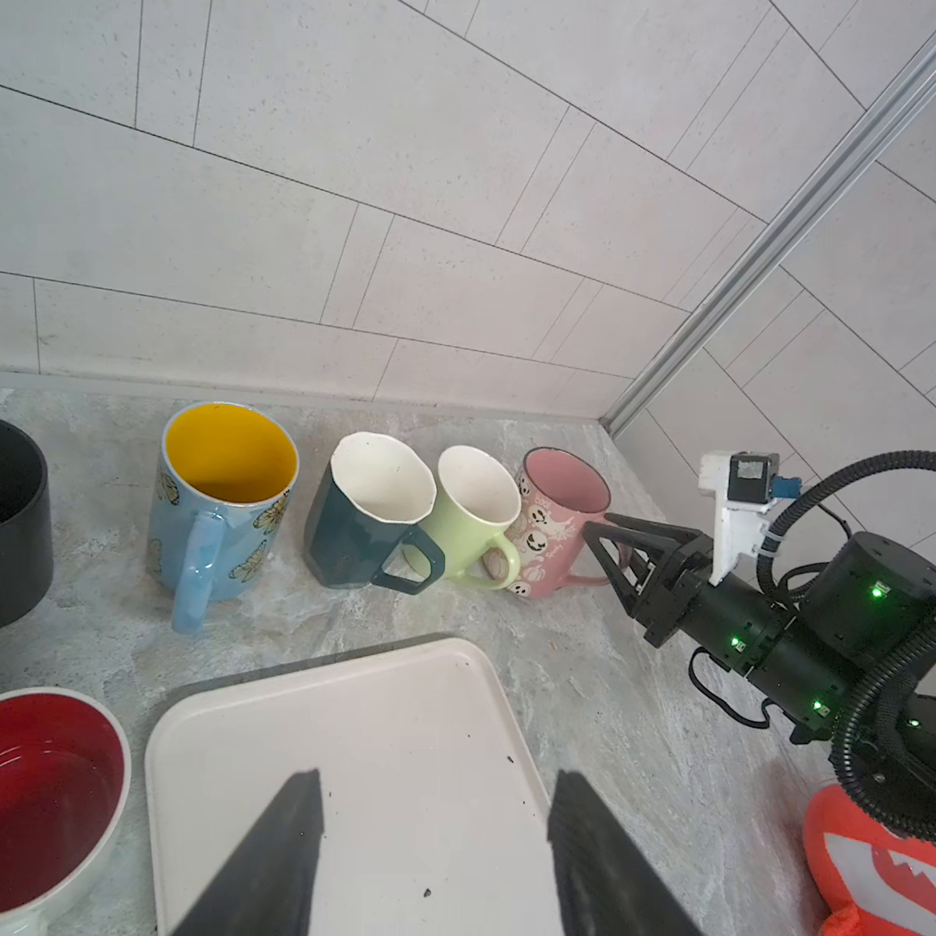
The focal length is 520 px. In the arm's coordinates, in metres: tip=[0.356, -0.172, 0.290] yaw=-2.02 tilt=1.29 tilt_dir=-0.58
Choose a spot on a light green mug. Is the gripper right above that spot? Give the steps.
Light green mug: at (464, 534)
Where the gripper would land: below the image
Offset right in the image ≈ 0.123 m
Offset up in the image ≈ 0.261 m
Image right, in the arm's axes = (cos(yaw), sin(yaw)) = (cos(-2.02), sin(-2.02)) = (-0.434, -0.901)
Image up, in the arm's axes = (-sin(yaw), cos(yaw)) = (0.901, -0.434)
Move = offset right * image right + offset up * image up = 0.123 * (-0.434, -0.901) + 0.261 * (0.901, -0.434) = (0.182, -0.224) m
New position = tip + move = (0.356, -0.172) + (0.182, -0.224) = (0.538, -0.396) m
Distance to move = sqrt(0.182^2 + (-0.224)^2) = 0.289 m
Lined up (within 0.02 m)? 0.289 >= 0.02, so no
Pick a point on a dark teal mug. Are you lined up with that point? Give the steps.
Dark teal mug: at (355, 547)
Where the gripper would land: below the image
Offset right in the image ≈ 0.033 m
Offset up in the image ≈ 0.222 m
Image right, in the arm's axes = (cos(yaw), sin(yaw)) = (cos(-2.02), sin(-2.02)) = (-0.434, -0.901)
Image up, in the arm's axes = (-sin(yaw), cos(yaw)) = (0.901, -0.434)
Move = offset right * image right + offset up * image up = 0.033 * (-0.434, -0.901) + 0.222 * (0.901, -0.434) = (0.186, -0.126) m
New position = tip + move = (0.356, -0.172) + (0.186, -0.126) = (0.542, -0.298) m
Distance to move = sqrt(0.186^2 + (-0.126)^2) = 0.225 m
Lined up (within 0.02 m)? 0.225 >= 0.02, so no
